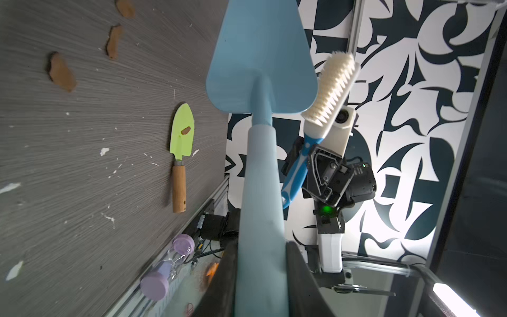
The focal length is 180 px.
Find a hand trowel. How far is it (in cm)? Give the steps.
Position in the image: (182, 132)
Opposite edges: (174, 212), (185, 103)
Span in the image = √((185 − 174)² + (212 − 103)²) = 110 px
Actual span ≈ 19.6 cm
Depth = focal length × actual span ÷ span in the image = 180 × 19.6 ÷ 110 = 32.1 cm
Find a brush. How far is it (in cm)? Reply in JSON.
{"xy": [340, 71], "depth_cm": 19.3}
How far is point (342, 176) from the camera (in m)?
0.268
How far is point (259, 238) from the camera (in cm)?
7.5
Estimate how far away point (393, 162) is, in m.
0.724
